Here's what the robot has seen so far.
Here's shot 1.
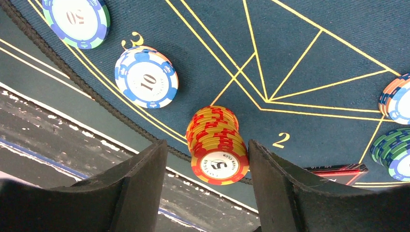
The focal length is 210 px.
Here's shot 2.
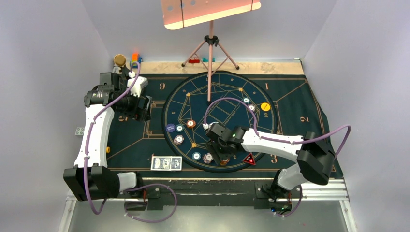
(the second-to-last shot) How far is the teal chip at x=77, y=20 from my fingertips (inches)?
4.8
